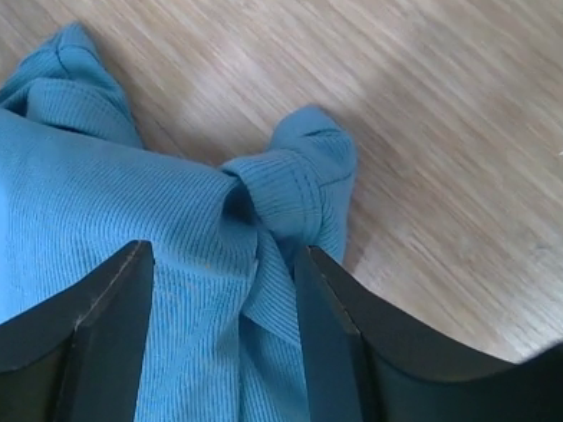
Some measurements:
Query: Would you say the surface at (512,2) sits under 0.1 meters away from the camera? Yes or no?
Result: no
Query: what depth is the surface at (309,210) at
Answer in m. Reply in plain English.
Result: Depth: 0.17 meters.
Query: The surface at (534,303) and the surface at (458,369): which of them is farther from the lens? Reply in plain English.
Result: The surface at (534,303) sits farther back.
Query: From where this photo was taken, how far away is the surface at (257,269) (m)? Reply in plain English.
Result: Its depth is about 0.18 meters.
